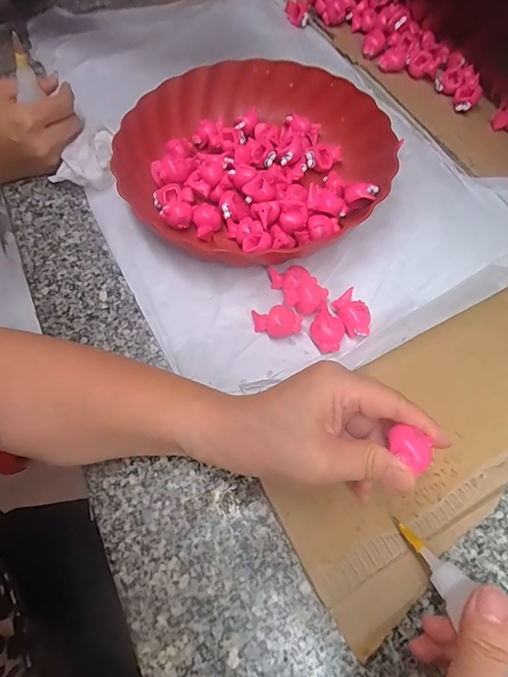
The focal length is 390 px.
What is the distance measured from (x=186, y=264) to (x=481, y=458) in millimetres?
273

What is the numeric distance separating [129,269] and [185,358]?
110mm

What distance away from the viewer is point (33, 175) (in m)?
0.399

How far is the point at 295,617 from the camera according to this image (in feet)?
0.803

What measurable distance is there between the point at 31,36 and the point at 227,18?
250 mm

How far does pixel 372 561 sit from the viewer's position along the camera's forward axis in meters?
0.251

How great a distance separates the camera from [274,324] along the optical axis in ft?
0.976

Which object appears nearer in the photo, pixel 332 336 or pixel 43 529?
pixel 332 336

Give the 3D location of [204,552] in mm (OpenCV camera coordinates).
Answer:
(-33, 141, 260)

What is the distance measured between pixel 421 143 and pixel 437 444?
1.095ft

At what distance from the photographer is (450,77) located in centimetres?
42.7

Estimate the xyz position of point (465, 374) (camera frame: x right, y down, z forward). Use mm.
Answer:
(162, 28, 303)

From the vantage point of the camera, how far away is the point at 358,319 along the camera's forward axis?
29.6cm

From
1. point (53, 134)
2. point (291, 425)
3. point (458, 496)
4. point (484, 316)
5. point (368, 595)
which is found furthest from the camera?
point (53, 134)

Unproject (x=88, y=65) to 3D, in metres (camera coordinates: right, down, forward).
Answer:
(-0.202, -0.331, 0.479)

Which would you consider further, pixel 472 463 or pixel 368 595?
pixel 472 463

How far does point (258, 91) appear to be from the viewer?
0.421 m

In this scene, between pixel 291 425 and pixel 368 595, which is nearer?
pixel 291 425

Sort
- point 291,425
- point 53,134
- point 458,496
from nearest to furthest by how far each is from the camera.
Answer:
1. point 291,425
2. point 458,496
3. point 53,134

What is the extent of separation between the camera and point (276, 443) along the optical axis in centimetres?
20.7

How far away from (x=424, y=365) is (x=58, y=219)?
14.18 inches

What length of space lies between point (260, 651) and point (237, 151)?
0.391m

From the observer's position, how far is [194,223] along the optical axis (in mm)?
350
